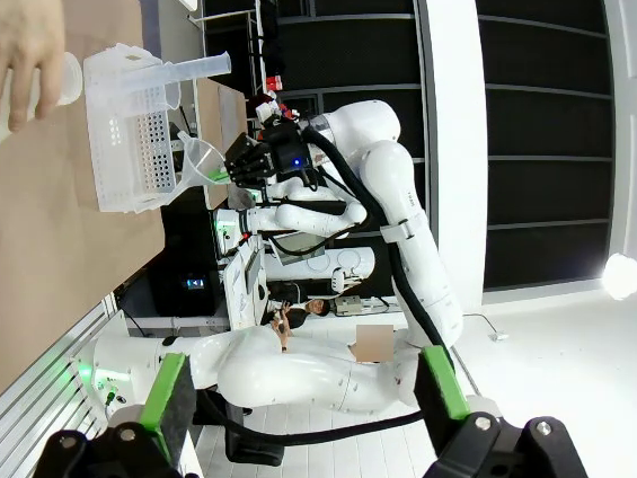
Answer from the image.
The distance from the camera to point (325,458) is 8.0 ft.
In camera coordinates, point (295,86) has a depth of 14.2 ft.
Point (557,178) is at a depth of 14.5 ft.
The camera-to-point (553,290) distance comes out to 15.1 ft.
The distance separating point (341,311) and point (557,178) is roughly 10.3 ft.
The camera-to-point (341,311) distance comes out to 15.2 ft.
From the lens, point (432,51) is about 13.0 ft away.
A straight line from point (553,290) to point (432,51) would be 10.7 ft long.
